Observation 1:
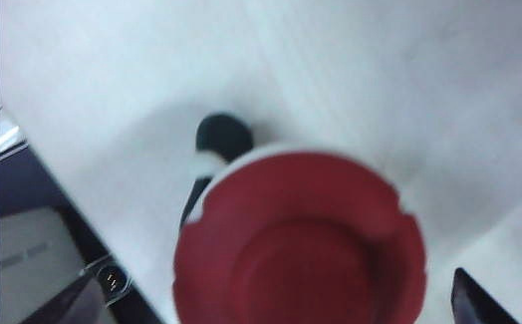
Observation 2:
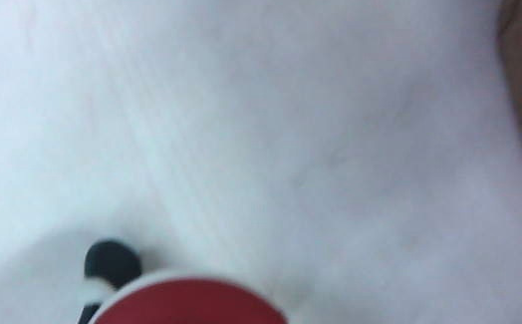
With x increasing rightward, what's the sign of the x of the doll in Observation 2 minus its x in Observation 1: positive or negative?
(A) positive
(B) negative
B
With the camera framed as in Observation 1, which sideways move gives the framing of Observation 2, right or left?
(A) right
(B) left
A
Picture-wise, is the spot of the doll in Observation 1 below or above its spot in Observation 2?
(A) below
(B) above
B
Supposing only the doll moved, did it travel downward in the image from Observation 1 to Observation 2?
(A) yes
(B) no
A
